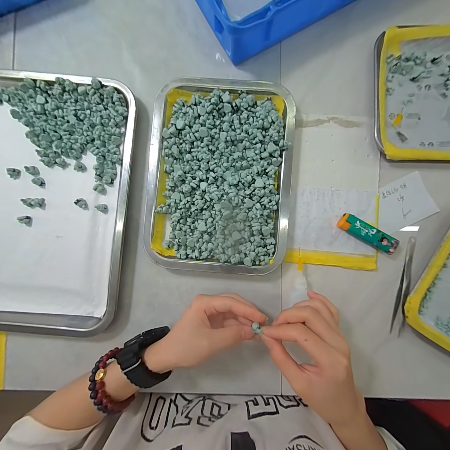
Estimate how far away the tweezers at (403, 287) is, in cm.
26.2
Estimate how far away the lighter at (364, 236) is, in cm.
25.9
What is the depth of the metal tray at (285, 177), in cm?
26.0
